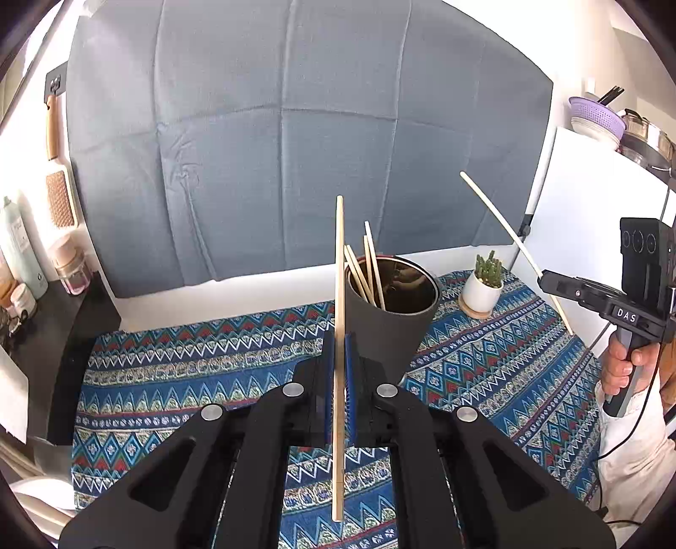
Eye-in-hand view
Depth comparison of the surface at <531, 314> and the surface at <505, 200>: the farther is the surface at <505, 200>.
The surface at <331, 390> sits 0.081 m from the camera.
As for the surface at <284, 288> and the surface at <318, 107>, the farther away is the surface at <284, 288>.
